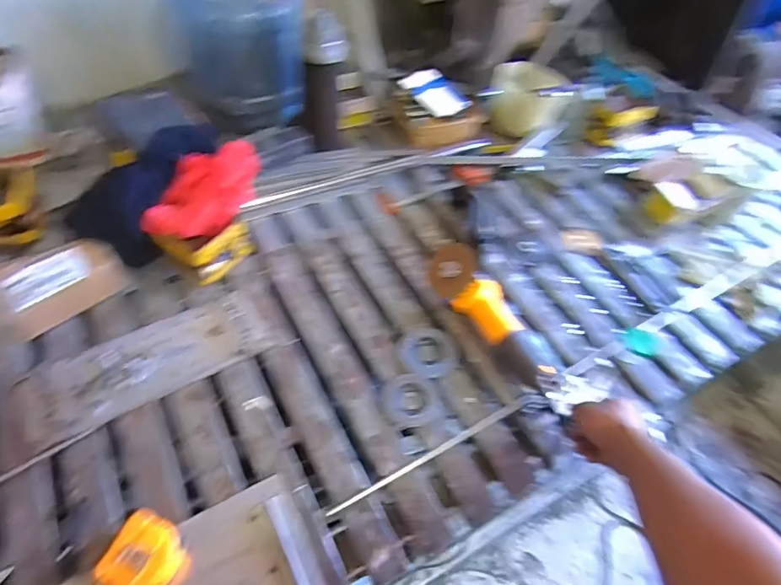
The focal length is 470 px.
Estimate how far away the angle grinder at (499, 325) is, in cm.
80.4
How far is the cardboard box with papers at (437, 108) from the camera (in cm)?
112.7
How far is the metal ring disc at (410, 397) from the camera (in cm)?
74.9
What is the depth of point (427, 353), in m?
0.797
